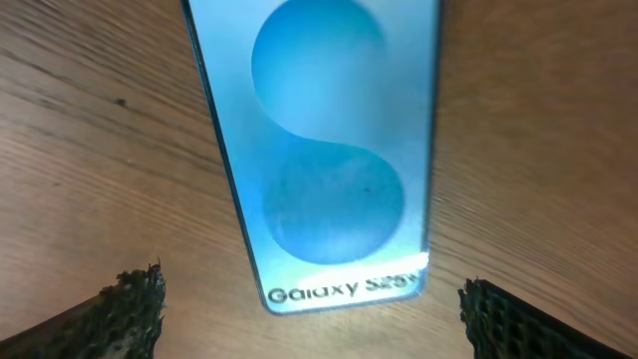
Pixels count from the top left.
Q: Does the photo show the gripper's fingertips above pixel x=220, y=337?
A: yes
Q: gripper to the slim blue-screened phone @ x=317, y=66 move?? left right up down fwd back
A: right 0.0 cm, then up 5.9 cm, then forward 3.9 cm
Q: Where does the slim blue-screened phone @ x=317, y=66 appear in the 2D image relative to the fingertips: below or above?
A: above
